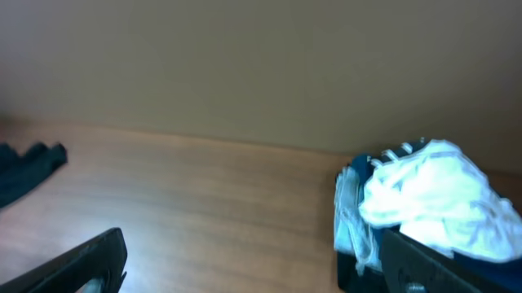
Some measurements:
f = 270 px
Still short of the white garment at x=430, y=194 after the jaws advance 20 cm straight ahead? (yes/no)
yes
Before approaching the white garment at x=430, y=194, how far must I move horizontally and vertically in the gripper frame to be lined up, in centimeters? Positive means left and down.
[-25.9, 16.2]
